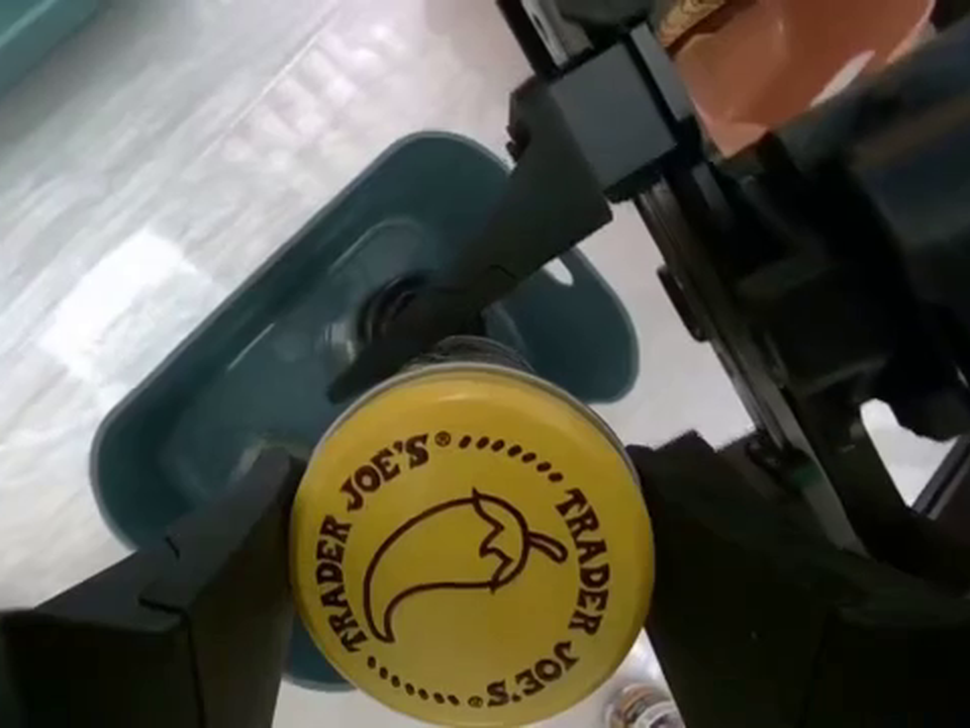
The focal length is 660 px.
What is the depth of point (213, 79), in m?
0.311
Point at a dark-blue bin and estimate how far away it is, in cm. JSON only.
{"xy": [219, 433], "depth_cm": 30.6}
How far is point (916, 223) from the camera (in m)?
0.101
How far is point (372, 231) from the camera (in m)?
0.323
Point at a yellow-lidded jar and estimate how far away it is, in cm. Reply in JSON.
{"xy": [467, 553], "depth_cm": 8.0}
